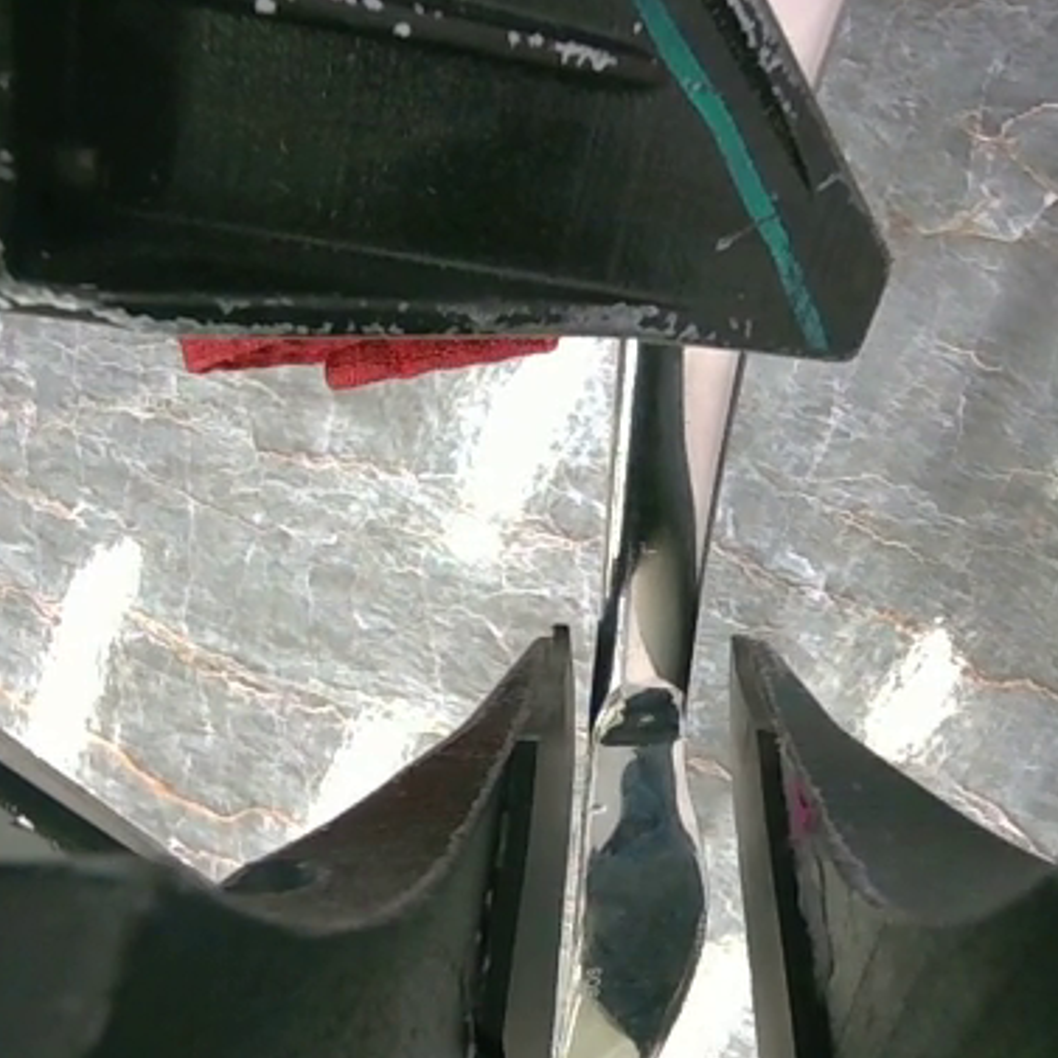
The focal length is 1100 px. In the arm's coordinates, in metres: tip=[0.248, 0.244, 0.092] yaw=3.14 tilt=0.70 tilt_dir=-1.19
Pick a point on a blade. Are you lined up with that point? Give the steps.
Blade: pixel (652, 899)
Going straight down, the gripper lands at: (651, 664)
Gap right in the picture: about 0.004 m
Gap up in the picture: about -0.026 m
Picture right, in the arm's axes = (cos(yaw), sin(yaw)) = (cos(3.14), sin(3.14)) = (-1.000, 0.002)
Picture up, in the arm's axes = (-sin(yaw), cos(yaw)) = (-0.002, -1.000)
Move = gap right * picture right + gap up * picture up = 0.004 * (-1.000, 0.002) + (-0.026) * (-0.002, -1.000) = (-0.004, 0.026) m
New position = tip + move = (0.248, 0.244) + (-0.004, 0.026) = (0.244, 0.270) m
Length of the move = sqrt((-0.004)^2 + 0.026^2) = 0.026 m
Lined up (within 0.02 m)? 0.026 >= 0.02, so no
